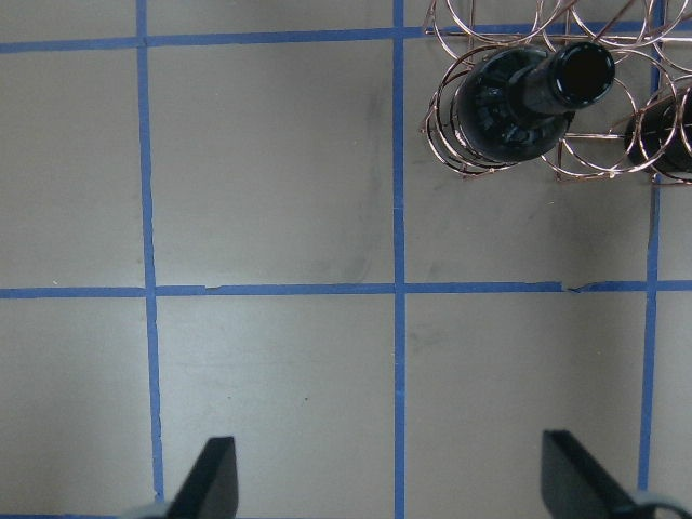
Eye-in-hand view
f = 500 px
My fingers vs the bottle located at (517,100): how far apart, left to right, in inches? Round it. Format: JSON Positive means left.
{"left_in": -3}

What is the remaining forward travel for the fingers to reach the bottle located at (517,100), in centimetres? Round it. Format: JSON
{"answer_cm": 12}

